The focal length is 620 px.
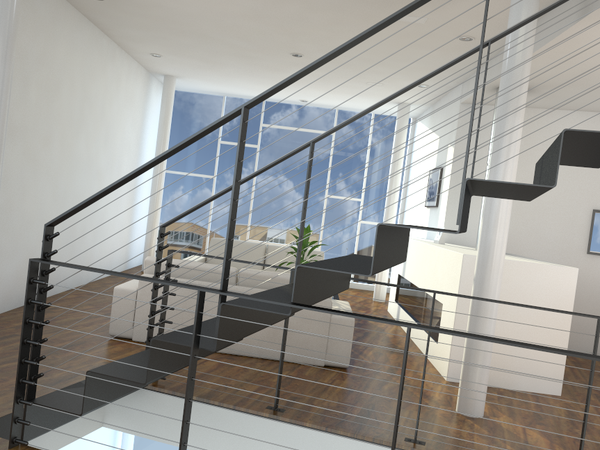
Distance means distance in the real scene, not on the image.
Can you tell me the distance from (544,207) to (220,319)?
451cm

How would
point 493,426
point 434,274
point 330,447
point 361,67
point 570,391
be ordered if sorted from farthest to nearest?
point 361,67
point 434,274
point 570,391
point 493,426
point 330,447

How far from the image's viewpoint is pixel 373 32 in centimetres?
196

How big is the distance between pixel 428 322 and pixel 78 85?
3529 millimetres

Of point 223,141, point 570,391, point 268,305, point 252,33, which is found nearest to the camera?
point 268,305

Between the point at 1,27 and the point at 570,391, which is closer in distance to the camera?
the point at 1,27

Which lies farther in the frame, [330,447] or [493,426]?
[493,426]

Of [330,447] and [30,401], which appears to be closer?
[30,401]

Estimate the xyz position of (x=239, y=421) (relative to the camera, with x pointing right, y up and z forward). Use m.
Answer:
(-0.30, -0.97, 3.03)

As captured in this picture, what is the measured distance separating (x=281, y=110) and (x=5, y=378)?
607 cm

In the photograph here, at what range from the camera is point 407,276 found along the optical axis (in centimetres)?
592

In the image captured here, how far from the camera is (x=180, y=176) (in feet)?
27.8

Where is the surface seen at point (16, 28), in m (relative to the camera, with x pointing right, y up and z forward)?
(-1.59, 1.10, 3.40)

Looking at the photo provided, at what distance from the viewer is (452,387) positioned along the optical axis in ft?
12.9

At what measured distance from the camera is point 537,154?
580 centimetres

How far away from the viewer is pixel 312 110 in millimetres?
8461

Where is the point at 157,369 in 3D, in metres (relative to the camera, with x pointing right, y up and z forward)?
(-0.52, -0.52, 2.21)

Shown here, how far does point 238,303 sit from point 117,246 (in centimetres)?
521

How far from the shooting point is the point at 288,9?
14.4ft

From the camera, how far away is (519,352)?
407cm

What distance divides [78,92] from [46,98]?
652 millimetres

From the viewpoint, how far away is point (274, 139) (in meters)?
8.47

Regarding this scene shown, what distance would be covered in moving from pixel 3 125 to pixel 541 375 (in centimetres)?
364
